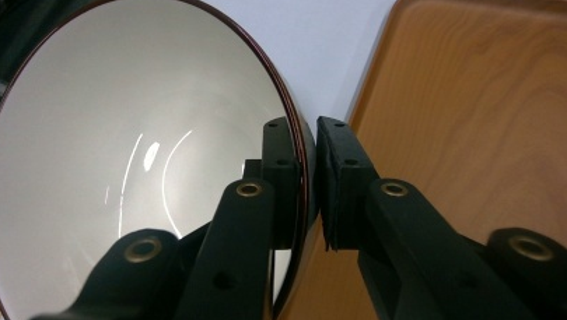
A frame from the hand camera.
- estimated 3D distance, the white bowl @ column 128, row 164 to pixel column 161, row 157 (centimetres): 2.0
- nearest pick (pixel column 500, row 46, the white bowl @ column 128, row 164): white bowl @ column 128, row 164
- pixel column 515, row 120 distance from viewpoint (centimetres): 22.2
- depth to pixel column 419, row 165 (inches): 9.0
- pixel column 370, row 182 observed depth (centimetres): 8.3
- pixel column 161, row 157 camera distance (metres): 0.175
